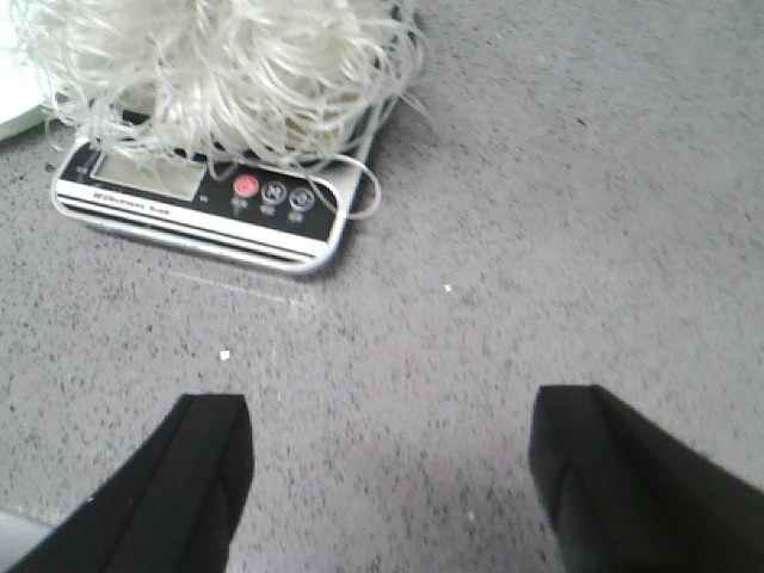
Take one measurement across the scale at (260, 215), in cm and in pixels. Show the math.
Real size ~ 14.7 cm
Edge pixels: (52, 193), (346, 221)
Size in the image = sqrt((346 - 52)**2 + (221 - 193)**2) = 295 px
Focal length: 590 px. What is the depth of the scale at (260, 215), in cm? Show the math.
Depth = focal length * real size / size in the image = 590 * 14.7 / 295 = 29.4 cm
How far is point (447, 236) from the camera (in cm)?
30.9
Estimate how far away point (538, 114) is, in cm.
34.7
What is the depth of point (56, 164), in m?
0.33
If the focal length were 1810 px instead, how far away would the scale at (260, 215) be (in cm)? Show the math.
Depth = focal length * real size / size in the image = 1810 * 14.7 / 295 = 90.2 cm
